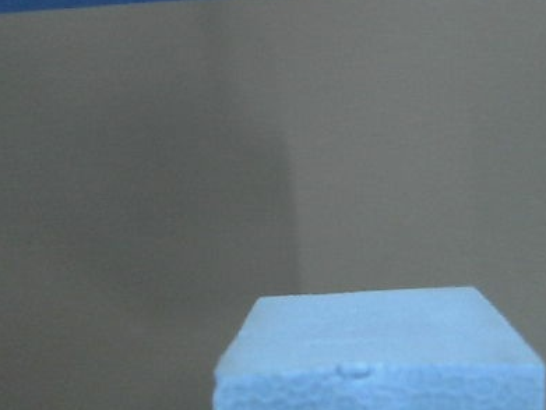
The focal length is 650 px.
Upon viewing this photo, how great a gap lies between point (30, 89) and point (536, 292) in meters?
0.23

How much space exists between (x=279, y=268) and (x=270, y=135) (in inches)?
2.16

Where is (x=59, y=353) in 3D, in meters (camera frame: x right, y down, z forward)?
(-0.086, 0.060, 0.276)

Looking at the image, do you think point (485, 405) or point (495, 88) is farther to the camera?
point (495, 88)

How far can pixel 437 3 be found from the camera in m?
0.26

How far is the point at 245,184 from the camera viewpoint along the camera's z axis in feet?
0.88

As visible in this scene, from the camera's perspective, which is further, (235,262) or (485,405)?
(235,262)

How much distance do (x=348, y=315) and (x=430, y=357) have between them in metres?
0.03

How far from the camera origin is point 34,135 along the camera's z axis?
26.9 centimetres

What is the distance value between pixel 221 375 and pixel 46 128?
0.551 feet

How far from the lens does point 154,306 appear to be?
0.27 metres

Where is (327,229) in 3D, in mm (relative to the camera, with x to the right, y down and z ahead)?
(23, 10, 268)

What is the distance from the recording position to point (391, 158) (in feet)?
0.87

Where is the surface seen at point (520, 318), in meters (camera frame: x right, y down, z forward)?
(0.105, 0.049, 0.270)

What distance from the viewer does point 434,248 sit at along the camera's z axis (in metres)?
0.27

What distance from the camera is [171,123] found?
0.27 meters

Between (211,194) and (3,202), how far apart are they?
0.08m

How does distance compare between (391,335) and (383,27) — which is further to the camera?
(383,27)

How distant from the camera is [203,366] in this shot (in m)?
0.28

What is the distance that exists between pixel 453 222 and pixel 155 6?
151 mm

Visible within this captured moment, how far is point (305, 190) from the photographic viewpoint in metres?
0.27
